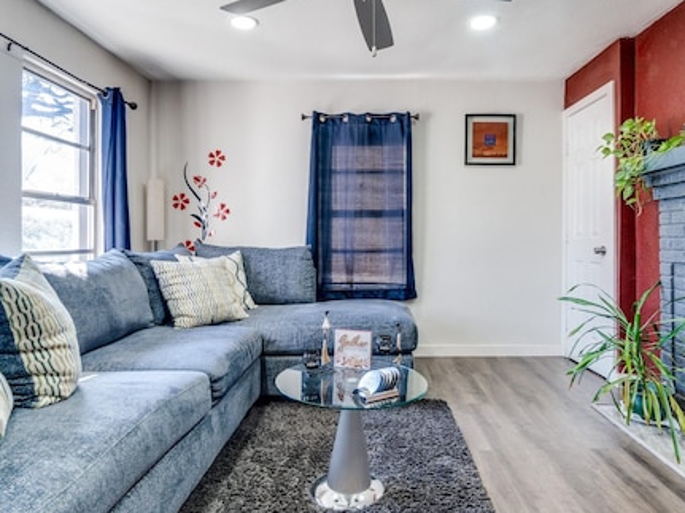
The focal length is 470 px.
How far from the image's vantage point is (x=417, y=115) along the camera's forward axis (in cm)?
391

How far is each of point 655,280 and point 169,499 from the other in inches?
112

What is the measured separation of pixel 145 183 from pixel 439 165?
2477 millimetres

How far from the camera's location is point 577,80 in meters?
3.60

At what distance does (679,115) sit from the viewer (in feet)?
8.49

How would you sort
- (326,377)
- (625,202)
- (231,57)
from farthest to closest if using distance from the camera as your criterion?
(231,57) → (625,202) → (326,377)

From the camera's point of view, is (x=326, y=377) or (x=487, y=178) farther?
(x=487, y=178)

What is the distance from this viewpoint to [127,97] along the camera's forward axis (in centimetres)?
376

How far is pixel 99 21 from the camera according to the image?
295cm

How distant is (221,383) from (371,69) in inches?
105

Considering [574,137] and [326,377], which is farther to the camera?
[574,137]

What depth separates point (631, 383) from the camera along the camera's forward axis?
7.83 ft

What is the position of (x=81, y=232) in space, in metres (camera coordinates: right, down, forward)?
(-1.85, -0.17, 3.47)

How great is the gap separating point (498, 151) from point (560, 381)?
6.24 ft

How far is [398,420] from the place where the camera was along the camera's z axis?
102 inches

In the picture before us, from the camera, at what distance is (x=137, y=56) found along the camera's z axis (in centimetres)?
355

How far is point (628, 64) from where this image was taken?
3007 millimetres

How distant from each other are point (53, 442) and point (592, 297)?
344 centimetres

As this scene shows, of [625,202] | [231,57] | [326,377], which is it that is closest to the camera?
[326,377]

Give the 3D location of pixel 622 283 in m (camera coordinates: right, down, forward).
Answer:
(1.85, 0.18, 3.03)

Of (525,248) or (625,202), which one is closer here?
(625,202)

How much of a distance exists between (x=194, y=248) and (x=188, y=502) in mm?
2314

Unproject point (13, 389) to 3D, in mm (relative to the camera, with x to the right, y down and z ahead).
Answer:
(-987, 400, 1495)
